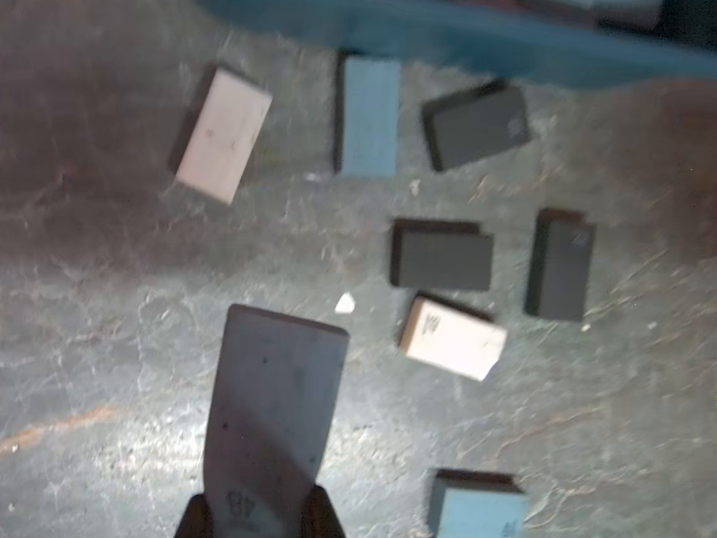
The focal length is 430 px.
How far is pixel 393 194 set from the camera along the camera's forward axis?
207mm

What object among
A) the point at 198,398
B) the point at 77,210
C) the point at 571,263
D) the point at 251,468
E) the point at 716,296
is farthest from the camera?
the point at 716,296

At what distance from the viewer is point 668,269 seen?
26.5 centimetres

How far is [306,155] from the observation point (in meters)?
0.19

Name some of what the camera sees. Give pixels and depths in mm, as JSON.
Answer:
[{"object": "pale grey flat rectangular eraser", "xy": [274, 411], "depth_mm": 83}]

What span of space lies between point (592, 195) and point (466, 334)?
93mm

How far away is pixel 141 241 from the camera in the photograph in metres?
0.17

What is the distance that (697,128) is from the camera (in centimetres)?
26.3

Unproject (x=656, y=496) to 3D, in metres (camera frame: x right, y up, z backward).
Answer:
(0.153, -0.114, -0.277)

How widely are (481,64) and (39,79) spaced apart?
0.18 m

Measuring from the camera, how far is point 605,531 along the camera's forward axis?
0.880 feet

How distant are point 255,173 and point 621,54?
12.8 centimetres

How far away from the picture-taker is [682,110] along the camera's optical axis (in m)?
0.26

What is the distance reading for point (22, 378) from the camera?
0.508 feet

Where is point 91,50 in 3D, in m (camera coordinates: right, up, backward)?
(-0.107, 0.083, -0.154)

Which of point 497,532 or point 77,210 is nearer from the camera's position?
point 77,210

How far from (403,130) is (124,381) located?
0.16 m

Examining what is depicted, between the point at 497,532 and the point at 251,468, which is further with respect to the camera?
the point at 497,532
